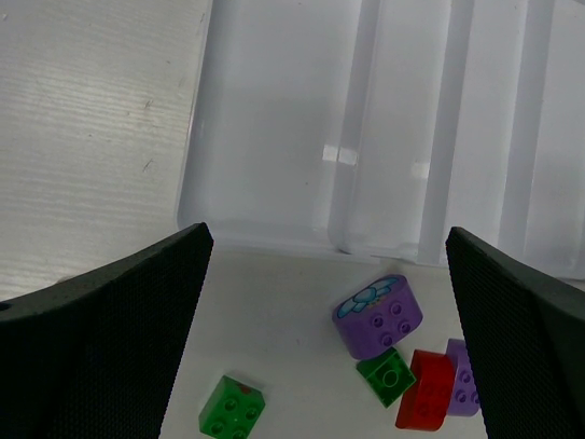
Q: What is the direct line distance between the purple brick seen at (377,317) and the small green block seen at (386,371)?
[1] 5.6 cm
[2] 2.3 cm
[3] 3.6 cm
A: [1] 5.6 cm
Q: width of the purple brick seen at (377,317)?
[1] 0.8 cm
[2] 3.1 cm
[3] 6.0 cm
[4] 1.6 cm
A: [3] 6.0 cm
